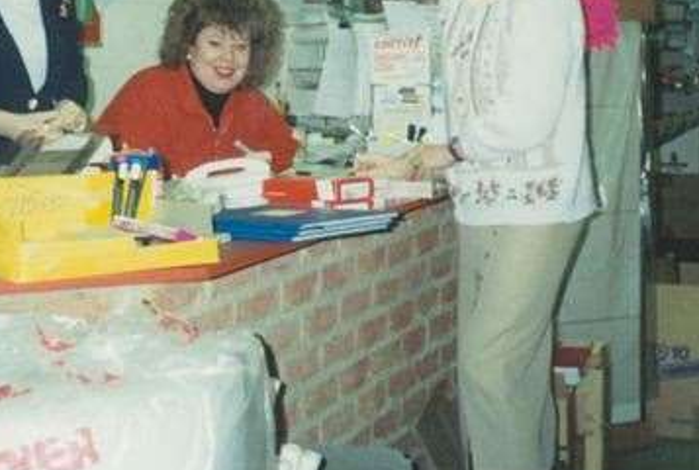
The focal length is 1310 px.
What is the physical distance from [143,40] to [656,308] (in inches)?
84.3

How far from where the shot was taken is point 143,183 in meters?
2.41

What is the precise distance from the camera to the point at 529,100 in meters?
2.77

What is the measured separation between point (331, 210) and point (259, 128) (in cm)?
97

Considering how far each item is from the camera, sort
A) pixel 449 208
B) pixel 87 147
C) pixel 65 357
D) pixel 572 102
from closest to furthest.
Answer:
pixel 65 357, pixel 87 147, pixel 572 102, pixel 449 208

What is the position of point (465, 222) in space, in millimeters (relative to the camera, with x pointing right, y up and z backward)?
(260, 30, -2978)

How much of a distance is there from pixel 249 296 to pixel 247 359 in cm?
69

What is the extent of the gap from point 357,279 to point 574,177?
59 cm

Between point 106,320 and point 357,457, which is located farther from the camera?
point 357,457

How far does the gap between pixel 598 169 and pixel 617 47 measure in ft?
1.36

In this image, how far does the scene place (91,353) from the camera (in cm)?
188

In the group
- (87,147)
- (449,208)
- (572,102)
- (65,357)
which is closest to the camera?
(65,357)

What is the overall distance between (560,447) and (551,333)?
31.6 inches

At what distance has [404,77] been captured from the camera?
373 centimetres

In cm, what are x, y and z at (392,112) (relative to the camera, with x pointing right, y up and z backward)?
(12, 35, -375)

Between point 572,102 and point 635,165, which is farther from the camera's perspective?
point 635,165

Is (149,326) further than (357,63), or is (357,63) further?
(357,63)

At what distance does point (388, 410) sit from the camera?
335 cm

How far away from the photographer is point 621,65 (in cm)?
444

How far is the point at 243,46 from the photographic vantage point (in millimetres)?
3549

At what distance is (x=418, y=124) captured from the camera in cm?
371

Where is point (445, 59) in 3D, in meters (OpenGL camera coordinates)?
(0.22, 0.40, -3.01)

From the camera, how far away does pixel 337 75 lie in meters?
4.66
